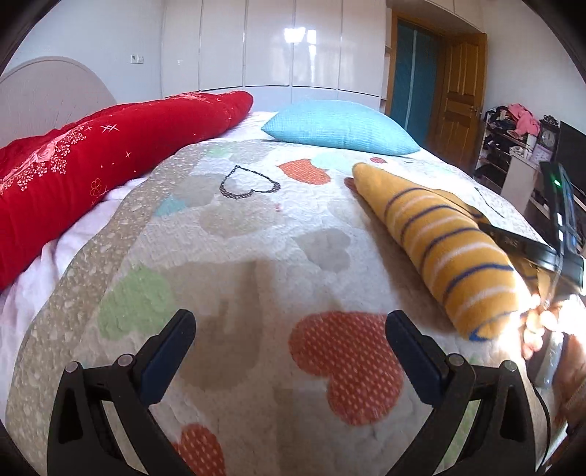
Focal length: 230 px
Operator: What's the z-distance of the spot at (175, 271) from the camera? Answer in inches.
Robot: Roughly 7.9 inches from the viewpoint.
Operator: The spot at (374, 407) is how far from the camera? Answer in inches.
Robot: Approximately 4.3 inches.
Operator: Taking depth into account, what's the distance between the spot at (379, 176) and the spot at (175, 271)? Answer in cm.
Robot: roughly 26.8 centimeters
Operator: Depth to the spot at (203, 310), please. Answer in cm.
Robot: 17.0 centimeters.
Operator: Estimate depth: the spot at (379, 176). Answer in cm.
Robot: I'd say 26.9 centimeters.
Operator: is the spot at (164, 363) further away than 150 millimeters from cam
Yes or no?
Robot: No.
